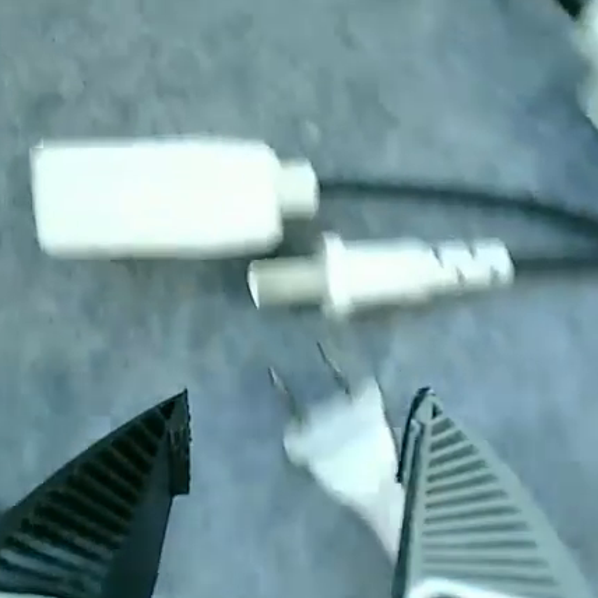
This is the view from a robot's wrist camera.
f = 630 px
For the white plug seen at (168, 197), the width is 22 millimeters.
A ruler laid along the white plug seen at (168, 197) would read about 55 millimeters.
